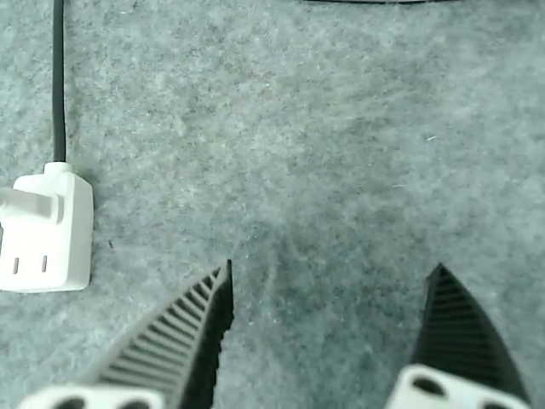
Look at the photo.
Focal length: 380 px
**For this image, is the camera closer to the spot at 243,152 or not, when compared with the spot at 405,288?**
no

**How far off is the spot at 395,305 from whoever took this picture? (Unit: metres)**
0.142

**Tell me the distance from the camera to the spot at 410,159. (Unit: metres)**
0.154

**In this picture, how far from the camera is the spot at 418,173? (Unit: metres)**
0.152

